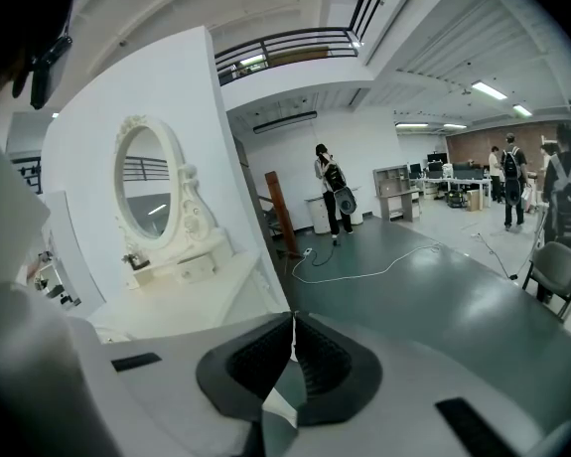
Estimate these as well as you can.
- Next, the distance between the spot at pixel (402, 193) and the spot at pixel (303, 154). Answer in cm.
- 229.9 centimeters
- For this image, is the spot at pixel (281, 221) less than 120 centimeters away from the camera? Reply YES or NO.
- NO
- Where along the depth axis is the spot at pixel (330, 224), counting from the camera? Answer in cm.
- 241.4 centimeters
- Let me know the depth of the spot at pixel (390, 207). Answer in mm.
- 2857 millimeters
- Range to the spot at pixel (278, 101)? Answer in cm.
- 212.5 centimeters
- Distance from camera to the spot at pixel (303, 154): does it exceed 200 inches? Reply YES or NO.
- NO
